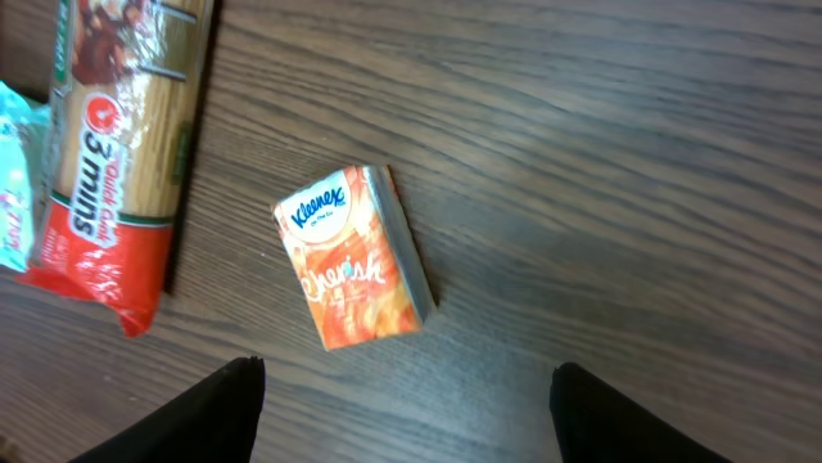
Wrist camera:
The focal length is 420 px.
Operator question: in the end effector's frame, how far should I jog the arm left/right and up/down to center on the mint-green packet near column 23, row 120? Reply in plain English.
In the end effector's frame, pointing the fingers straight at the mint-green packet near column 23, row 120 calls for a shift of 21.5 centimetres to the left and 3.1 centimetres up.
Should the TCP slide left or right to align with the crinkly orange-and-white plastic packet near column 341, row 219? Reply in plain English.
Relative to the gripper, the crinkly orange-and-white plastic packet near column 341, row 219 is on the left.
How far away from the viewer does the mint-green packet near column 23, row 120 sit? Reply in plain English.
The camera sees the mint-green packet near column 23, row 120 at a depth of 23.0 centimetres.
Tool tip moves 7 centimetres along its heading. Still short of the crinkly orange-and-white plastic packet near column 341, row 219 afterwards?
yes
